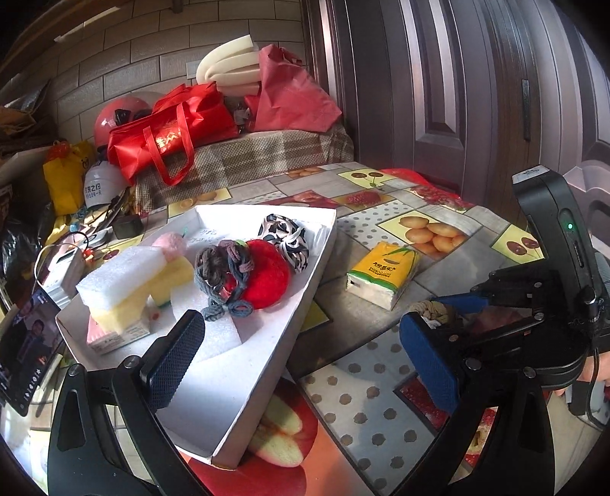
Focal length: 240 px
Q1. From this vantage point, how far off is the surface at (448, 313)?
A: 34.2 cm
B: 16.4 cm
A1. B

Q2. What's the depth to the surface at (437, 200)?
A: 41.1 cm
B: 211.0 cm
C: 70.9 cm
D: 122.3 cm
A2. A

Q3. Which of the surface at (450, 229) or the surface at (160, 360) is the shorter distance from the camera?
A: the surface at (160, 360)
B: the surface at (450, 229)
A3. A

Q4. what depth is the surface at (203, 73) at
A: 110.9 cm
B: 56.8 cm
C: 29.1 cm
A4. B

